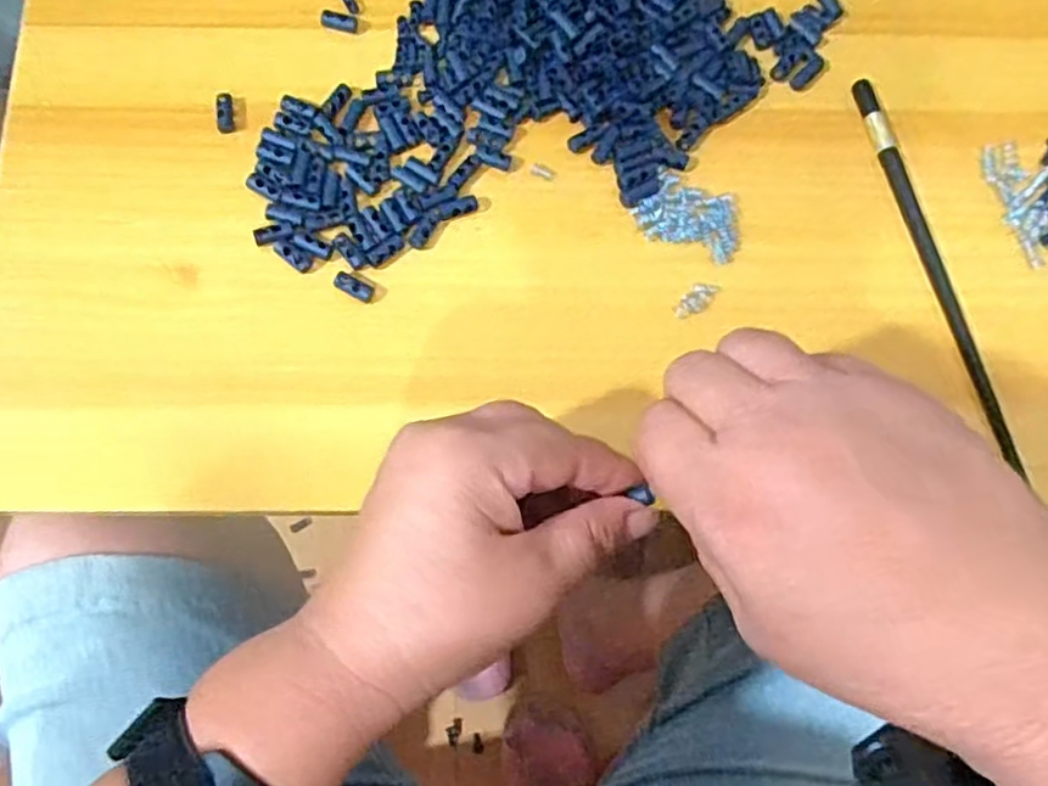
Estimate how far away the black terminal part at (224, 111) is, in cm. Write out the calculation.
Endpoints: (224, 92), (226, 134)
Real size ~ 2.0 cm
Apparent size = sqrt((226 - 224)**2 + (134 - 92)**2) = 42 px
Focal length ~ 780 px
Depth = focal length * real size / apparent size = 780 * 2.0 / 42 = 37.1 cm
